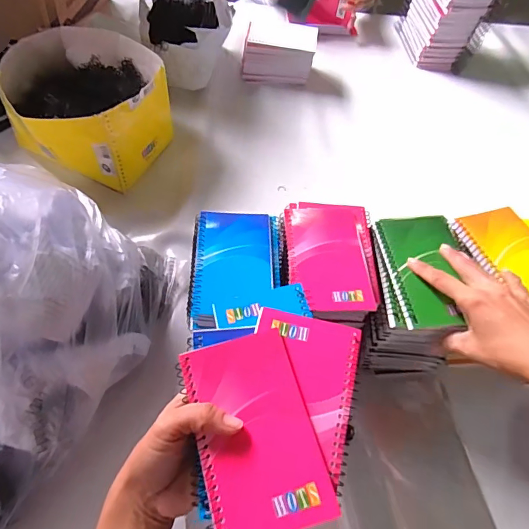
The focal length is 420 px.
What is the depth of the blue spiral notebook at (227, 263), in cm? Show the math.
Edge pixels: (209, 211), (209, 328)
Real size ≈ 12.9 cm
Apparent size = 328 - 211 = 117 px
Distance from the camera = focal length × real size / apparent size = 420 × 12.9 / 117 = 46.3 cm
